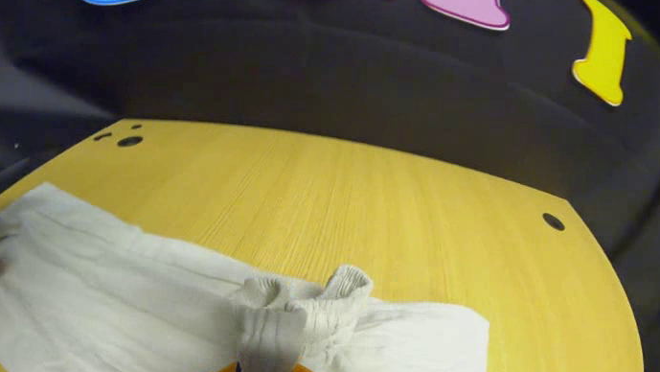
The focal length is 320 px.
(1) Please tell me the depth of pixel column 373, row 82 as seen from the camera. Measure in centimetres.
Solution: Roughly 52.9cm.
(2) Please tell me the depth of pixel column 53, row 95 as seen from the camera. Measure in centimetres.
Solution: Close to 54.5cm.
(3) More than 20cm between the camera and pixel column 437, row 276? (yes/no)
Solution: Yes
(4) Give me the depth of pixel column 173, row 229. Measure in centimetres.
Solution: Its depth is about 32.8cm.
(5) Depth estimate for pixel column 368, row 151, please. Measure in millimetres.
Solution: Pixel column 368, row 151 sits about 607mm away.
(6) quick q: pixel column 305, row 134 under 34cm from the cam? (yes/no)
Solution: No
